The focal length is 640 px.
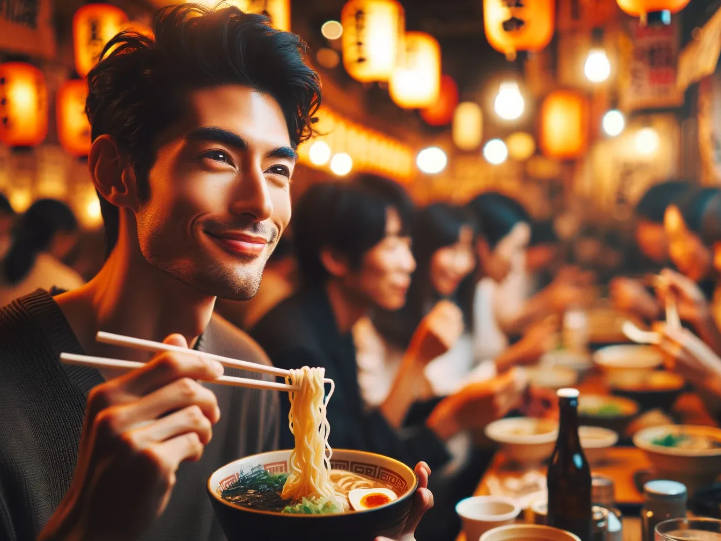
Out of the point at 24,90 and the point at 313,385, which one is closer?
the point at 313,385

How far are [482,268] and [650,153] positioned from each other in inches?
171

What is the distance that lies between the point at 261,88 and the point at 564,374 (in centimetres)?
427

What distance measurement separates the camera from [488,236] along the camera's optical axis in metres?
6.17

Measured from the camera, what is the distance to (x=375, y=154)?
12224 mm

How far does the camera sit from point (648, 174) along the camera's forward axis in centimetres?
927

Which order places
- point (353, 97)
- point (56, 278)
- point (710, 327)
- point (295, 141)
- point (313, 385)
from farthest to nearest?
point (353, 97)
point (56, 278)
point (710, 327)
point (295, 141)
point (313, 385)

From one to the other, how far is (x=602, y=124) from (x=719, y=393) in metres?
7.85

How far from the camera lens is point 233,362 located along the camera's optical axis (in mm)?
1447

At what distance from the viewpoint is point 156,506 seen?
122cm

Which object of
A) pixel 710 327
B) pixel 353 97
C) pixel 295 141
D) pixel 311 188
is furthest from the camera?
pixel 353 97

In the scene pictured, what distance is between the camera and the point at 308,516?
1291 mm

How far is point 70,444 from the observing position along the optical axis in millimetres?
1604

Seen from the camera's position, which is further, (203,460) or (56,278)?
(56,278)

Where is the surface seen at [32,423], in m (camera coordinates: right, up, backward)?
(-0.81, -0.38, -1.55)

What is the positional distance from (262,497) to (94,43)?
14.9 ft

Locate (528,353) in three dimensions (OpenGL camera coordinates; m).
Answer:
(1.38, -0.69, -5.25)

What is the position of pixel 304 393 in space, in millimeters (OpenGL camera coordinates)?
(-143, -317, -1637)

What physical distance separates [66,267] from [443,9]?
368 inches

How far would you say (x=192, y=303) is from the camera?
1.75 metres

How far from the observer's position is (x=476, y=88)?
15284 mm

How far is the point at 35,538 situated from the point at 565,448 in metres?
1.82

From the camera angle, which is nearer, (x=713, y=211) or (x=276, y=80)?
(x=276, y=80)
